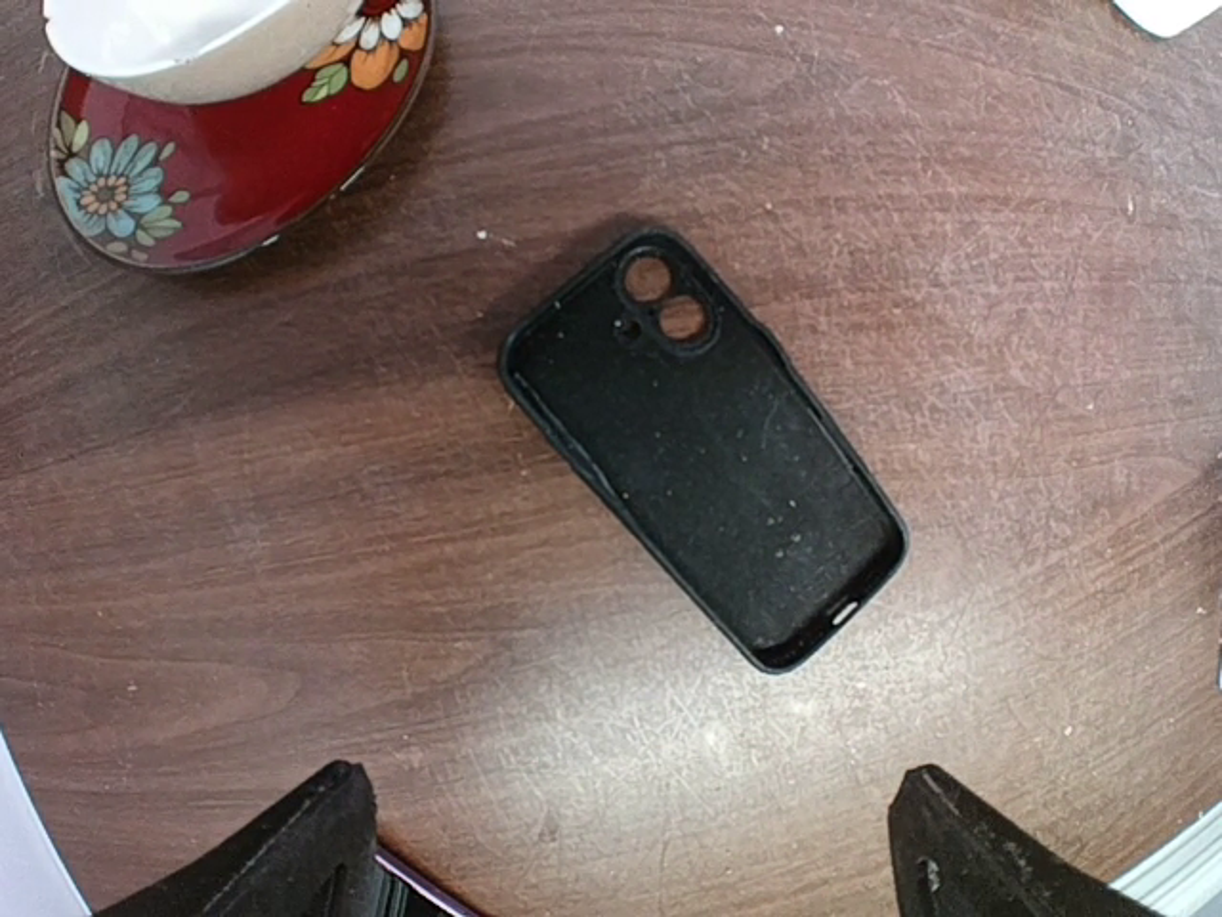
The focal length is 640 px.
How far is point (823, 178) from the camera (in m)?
0.21
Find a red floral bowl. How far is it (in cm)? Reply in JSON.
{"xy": [167, 186], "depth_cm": 17.2}
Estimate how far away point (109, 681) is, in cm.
19.2
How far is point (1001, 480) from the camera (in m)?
0.23
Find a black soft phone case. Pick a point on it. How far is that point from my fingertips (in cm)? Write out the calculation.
Where the fingertips would meet: pixel (634, 811), depth ≈ 9.3 cm
Black soft phone case: pixel (697, 438), depth ≈ 21.3 cm
Forward = object depth − fingertip depth = 21.3 − 9.3 = 12.0 cm
Right of the fingertips ≈ 2.2 cm
Down from the fingertips ≈ -6.6 cm
Total distance = √(forward² + right² + down²) = √(12.0² + 2.2² + (-6.6)²) = 13.9 cm
